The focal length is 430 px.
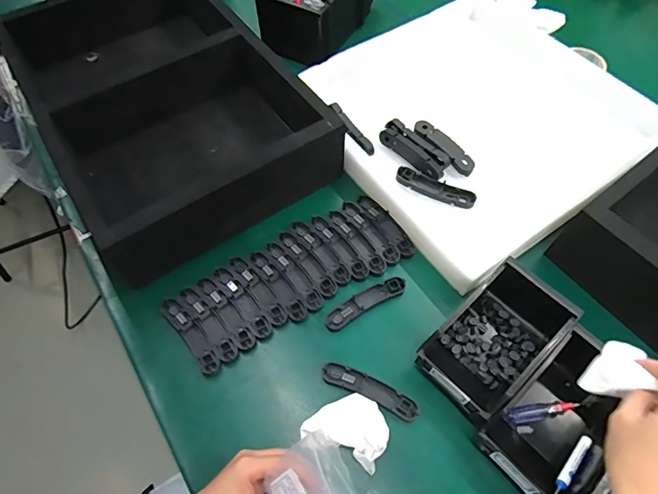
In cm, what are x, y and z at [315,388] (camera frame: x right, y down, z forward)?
(-1.8, 17.7, 54.0)

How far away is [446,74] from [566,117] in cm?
21.4

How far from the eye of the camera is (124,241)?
1.719 ft

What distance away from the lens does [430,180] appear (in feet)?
2.194

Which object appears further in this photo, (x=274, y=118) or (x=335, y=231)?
(x=274, y=118)

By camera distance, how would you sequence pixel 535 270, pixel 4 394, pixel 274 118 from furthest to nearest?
pixel 4 394 > pixel 274 118 > pixel 535 270

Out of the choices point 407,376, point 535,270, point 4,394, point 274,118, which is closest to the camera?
point 407,376

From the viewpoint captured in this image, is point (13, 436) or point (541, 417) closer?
point (541, 417)

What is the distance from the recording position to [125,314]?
591 mm

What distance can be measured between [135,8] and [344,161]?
57.5 cm

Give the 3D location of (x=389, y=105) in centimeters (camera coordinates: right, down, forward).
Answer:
(10.3, -24.2, 74.3)

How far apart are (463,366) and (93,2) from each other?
0.909 m

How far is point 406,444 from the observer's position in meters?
0.509

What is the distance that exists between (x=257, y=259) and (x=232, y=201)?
9.0 cm

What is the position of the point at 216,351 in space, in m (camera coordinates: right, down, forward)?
(-0.146, 0.135, 0.554)

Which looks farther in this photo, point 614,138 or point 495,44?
point 495,44

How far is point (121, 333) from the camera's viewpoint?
584 millimetres

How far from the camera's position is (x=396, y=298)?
1.985ft

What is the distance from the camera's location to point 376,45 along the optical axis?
79.5 cm

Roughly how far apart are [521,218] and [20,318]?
5.502 ft

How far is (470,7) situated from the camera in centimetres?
88.4

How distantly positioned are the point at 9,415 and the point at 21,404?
46mm

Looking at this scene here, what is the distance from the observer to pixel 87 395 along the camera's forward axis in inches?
60.36
